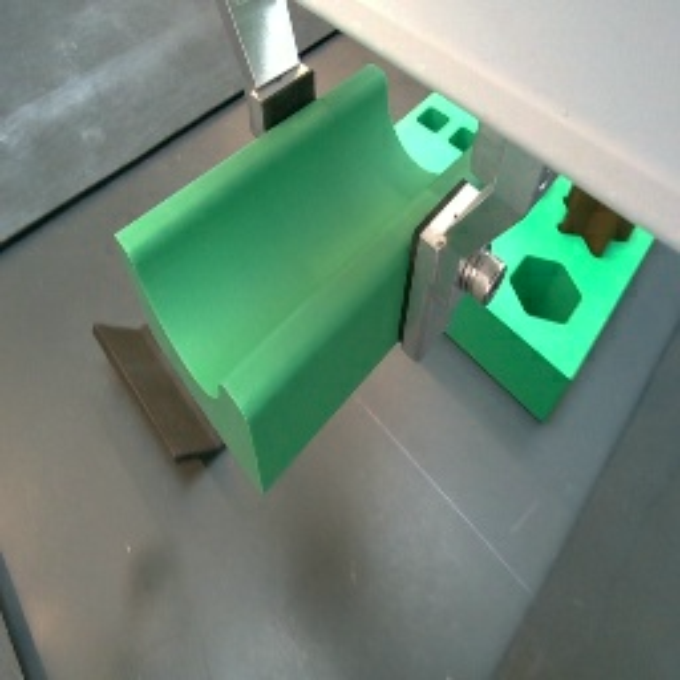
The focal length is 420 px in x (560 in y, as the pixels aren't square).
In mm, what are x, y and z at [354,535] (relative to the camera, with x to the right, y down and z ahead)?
(15, 102, 287)

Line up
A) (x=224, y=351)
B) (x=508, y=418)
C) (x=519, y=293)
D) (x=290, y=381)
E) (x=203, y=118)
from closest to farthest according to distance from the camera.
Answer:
(x=290, y=381) < (x=224, y=351) < (x=508, y=418) < (x=519, y=293) < (x=203, y=118)

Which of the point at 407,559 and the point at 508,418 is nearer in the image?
the point at 407,559

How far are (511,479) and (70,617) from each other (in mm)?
309

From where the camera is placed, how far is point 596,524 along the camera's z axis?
0.883 ft

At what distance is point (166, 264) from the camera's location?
121 millimetres

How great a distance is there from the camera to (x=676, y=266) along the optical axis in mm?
390

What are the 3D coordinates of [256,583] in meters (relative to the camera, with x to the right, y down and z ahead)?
(-0.051, 0.121, 0.274)

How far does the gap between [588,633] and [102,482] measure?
1.070ft

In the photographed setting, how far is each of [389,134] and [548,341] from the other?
0.197 metres

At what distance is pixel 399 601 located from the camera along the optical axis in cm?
26.7

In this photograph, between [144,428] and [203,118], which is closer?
[144,428]

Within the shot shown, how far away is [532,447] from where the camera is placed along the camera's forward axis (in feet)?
1.025

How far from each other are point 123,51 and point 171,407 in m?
0.341

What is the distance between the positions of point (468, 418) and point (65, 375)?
0.336m

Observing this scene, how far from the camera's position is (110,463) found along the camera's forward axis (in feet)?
1.030

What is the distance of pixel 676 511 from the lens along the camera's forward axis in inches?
9.68

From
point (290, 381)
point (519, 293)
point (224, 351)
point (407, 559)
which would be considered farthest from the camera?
point (519, 293)

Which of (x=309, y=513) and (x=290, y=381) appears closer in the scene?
(x=290, y=381)

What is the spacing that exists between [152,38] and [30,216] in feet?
0.668

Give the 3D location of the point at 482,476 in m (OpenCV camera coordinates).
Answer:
(0.110, 0.076, 0.303)

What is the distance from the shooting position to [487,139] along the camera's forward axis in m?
0.107

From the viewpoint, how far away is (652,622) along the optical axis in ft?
0.699
